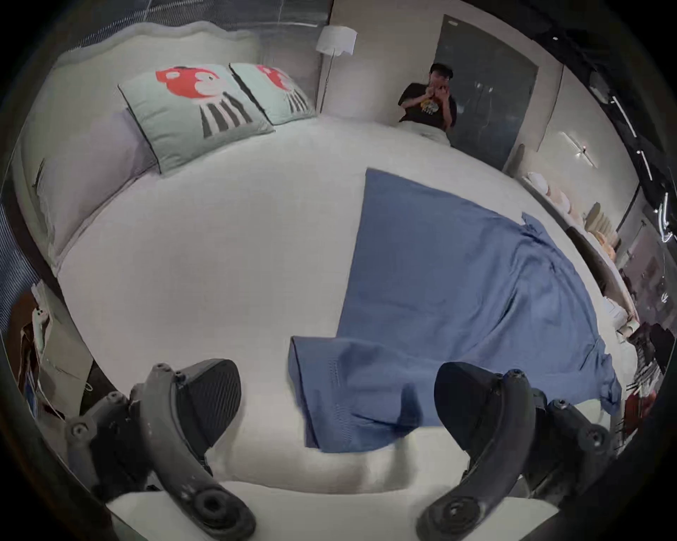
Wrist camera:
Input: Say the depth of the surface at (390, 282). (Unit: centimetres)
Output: 19.7 centimetres
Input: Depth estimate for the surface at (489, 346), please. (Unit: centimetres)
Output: 15.9 centimetres
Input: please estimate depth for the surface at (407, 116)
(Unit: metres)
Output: 1.310 metres
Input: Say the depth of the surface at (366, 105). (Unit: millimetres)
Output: 1972 millimetres
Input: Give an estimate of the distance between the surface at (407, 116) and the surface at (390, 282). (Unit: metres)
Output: 1.804 metres
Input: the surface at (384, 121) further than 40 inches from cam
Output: yes
